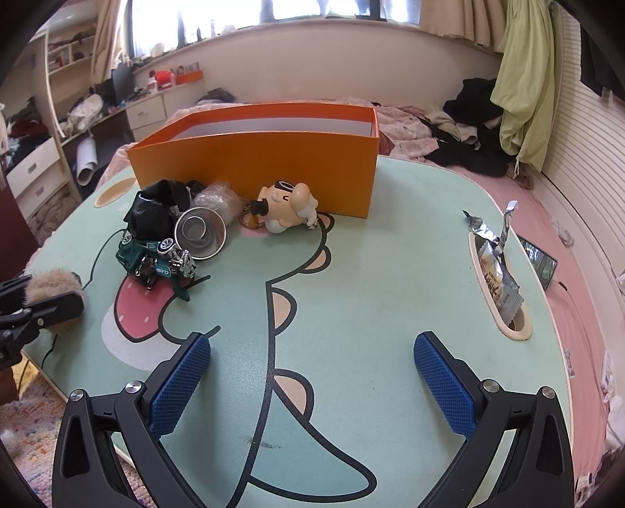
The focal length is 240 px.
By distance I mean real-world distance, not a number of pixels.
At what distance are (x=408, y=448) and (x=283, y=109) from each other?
318 millimetres

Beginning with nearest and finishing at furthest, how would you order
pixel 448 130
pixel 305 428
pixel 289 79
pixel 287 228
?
pixel 305 428, pixel 287 228, pixel 448 130, pixel 289 79

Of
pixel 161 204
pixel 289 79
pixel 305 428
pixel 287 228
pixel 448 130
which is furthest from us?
pixel 289 79

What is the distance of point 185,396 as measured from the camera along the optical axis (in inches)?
3.06

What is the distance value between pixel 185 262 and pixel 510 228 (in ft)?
0.935

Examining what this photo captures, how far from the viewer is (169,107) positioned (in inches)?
39.21

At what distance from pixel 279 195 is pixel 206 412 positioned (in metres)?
0.134

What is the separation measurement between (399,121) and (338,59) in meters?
0.568

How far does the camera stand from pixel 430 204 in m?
0.204

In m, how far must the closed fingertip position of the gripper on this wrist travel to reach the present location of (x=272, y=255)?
0.060

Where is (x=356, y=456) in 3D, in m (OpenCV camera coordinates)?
(0.019, 0.080, 0.077)

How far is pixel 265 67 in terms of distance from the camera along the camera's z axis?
41.39 inches

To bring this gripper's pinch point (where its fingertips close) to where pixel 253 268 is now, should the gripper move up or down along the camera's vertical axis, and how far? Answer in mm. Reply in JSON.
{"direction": "up", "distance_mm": 35}

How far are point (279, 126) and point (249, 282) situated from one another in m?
0.206

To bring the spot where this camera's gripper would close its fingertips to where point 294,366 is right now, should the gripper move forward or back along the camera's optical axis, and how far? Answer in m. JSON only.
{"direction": "back", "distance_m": 0.021}

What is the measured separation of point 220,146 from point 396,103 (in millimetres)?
1342

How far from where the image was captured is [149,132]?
1.075m

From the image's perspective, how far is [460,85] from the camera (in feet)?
2.788

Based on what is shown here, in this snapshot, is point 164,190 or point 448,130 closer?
point 164,190

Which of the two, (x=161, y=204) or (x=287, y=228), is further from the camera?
(x=287, y=228)

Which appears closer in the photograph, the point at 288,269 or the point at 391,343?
the point at 391,343

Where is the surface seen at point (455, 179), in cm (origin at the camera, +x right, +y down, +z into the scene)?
(18.0, -10.9, 25.0)

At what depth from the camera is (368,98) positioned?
1.094 m

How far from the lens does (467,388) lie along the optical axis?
6.0cm

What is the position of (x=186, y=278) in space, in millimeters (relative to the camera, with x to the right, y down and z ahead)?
(-83, 8, 145)

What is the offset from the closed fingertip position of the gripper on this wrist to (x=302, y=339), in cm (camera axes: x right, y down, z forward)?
(-0.6, 0.1, -1.1)

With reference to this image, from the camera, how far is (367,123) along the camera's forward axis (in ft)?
0.757
